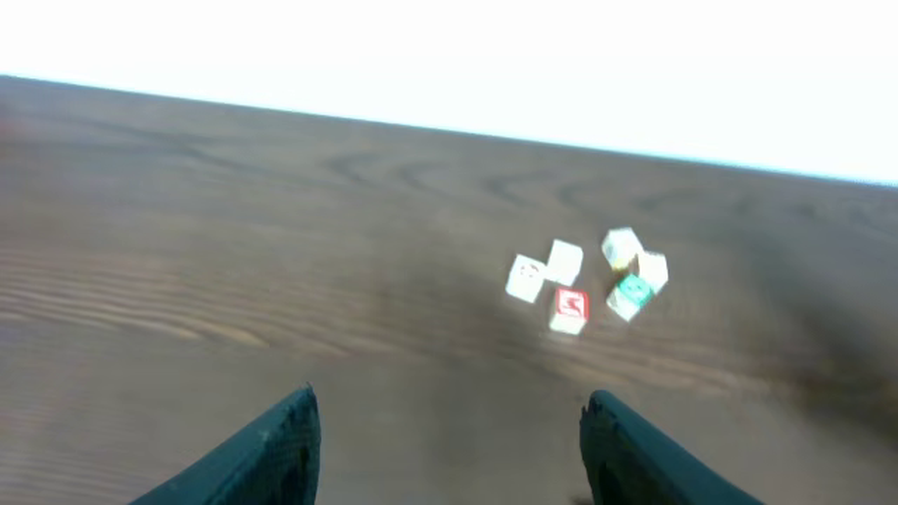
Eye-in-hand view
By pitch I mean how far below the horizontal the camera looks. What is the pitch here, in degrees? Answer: 52°
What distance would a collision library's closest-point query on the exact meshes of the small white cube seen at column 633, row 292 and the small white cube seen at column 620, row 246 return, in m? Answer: 0.027 m
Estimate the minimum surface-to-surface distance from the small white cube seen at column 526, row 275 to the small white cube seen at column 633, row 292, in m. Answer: 0.072 m
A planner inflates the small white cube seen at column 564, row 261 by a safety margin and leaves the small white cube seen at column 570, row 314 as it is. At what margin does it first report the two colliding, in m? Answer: 0.025 m
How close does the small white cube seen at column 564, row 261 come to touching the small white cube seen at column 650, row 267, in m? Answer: 0.056 m
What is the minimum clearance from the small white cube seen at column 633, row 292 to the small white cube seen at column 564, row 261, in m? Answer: 0.038 m
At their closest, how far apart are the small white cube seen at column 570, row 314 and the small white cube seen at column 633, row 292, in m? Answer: 0.035 m
